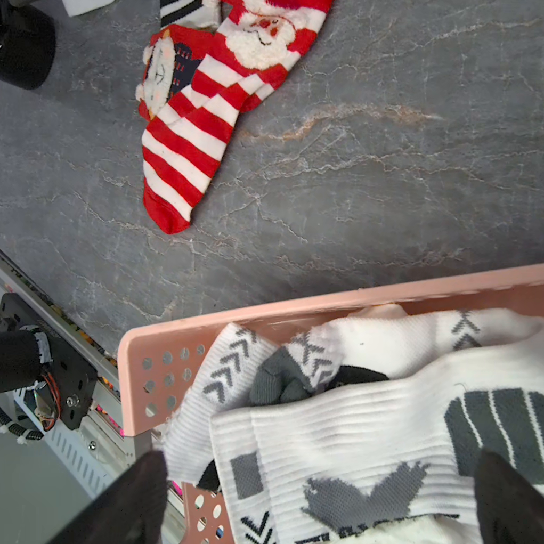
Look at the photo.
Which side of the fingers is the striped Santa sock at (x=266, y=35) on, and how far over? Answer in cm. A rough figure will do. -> 4 centimetres left.
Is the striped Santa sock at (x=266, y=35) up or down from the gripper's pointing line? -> Up.
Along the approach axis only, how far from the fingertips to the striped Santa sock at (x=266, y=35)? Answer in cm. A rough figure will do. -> 25 centimetres.
